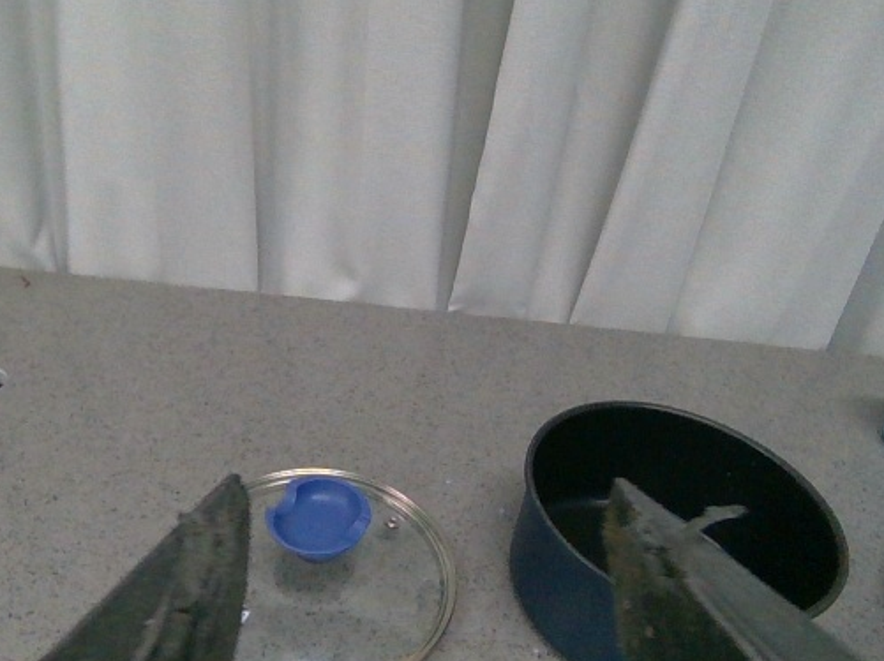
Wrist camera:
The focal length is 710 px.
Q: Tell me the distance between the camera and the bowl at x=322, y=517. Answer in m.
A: Somewhere near 0.413m.
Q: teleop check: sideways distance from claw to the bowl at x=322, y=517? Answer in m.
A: Estimate: 0.028m to the left.
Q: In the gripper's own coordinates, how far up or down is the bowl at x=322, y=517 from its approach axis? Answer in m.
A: 0.214m down in the tool frame.
